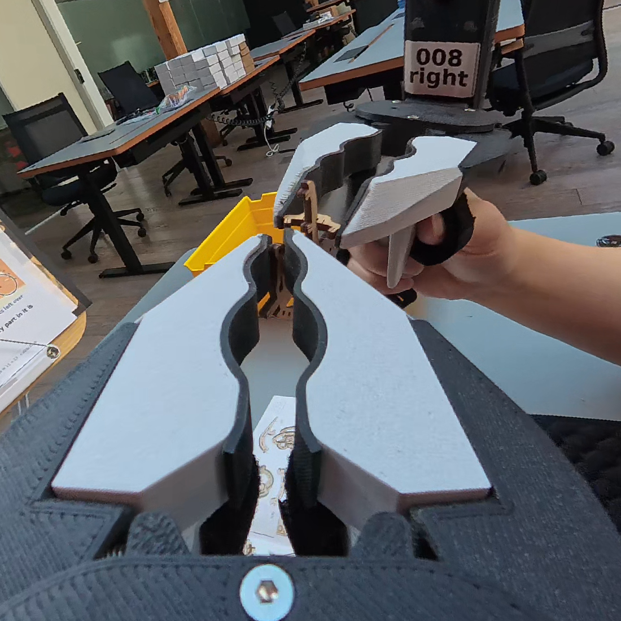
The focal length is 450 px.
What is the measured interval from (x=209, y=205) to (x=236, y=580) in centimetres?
351.7

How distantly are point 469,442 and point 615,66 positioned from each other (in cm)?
425.7

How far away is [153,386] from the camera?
3.17 inches

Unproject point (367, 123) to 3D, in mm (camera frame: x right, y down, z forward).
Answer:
(28, -96, 226)

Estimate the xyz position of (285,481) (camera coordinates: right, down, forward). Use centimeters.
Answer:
(-2.3, 14.6, 40.7)

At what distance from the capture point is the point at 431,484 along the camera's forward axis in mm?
68

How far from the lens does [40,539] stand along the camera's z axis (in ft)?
0.194

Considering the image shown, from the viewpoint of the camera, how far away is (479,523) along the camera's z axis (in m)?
0.064

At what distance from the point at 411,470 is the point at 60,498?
5.1cm

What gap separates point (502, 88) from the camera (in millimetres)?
2104

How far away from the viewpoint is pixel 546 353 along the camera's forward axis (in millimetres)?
465

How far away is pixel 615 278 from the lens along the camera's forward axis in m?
0.341

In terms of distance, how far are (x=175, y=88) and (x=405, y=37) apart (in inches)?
133.24

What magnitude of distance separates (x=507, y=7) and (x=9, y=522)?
2.128m

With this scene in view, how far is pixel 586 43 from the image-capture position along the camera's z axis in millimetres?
2095

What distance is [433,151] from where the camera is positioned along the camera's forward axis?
187 millimetres

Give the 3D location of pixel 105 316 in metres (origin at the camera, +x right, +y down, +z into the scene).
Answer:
(-1.101, 0.022, 2.377)

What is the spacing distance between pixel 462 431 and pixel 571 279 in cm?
31.0
